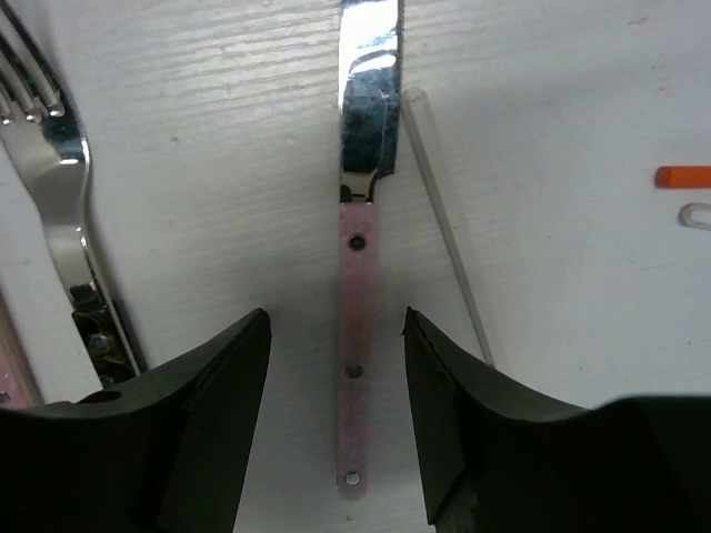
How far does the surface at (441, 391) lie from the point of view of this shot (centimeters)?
The estimated depth of the surface at (441, 391) from the camera is 8.8cm.
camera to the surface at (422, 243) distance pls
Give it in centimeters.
The distance from the camera to the surface at (422, 243) is 14.5cm.
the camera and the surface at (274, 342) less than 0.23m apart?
Yep.
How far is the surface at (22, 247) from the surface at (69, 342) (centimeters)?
Measured in 3D, the distance from the surface at (22, 247) to the surface at (69, 342) is 3.5cm.
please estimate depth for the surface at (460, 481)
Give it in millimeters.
From where the picture was taken, the surface at (460, 481) is about 73mm away.
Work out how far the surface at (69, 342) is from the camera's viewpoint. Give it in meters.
The camera sees the surface at (69, 342) at a depth of 0.150m.
